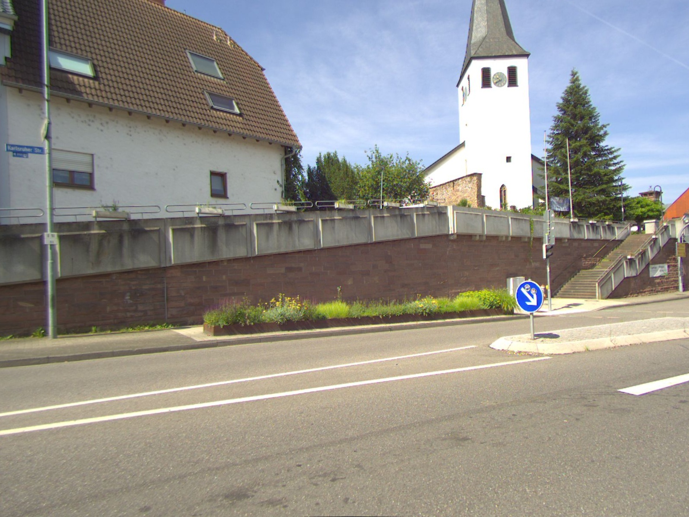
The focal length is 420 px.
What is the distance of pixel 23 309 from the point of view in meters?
9.59

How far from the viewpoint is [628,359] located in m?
6.78

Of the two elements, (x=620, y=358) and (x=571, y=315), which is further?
(x=571, y=315)

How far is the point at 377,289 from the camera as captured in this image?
16.8 m

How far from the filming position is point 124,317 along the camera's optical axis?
1086 cm

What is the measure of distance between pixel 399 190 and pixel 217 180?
1089 inches

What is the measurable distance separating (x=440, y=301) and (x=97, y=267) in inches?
444

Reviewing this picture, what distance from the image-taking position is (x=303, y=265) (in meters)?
14.5

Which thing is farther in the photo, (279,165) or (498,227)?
(498,227)

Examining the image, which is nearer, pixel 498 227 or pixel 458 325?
pixel 458 325

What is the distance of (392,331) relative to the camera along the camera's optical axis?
37.0 ft

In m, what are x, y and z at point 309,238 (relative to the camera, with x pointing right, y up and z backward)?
(-1.17, 0.67, -14.38)

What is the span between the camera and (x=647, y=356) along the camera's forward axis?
713cm

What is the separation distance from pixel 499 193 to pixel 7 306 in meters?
42.5

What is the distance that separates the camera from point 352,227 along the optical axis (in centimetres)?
1576

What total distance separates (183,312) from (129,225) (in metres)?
2.60

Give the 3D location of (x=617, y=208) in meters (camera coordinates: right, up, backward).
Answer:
(25.08, 4.44, -38.33)

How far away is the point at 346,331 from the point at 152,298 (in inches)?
205

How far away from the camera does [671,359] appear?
6796 millimetres

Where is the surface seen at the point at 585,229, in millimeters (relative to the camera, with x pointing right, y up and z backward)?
(16935, 1949, -29368)

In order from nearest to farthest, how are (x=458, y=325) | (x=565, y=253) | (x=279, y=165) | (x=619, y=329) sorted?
(x=619, y=329), (x=458, y=325), (x=279, y=165), (x=565, y=253)

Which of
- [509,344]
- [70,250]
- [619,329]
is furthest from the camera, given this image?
[70,250]

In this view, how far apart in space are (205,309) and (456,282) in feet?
40.4
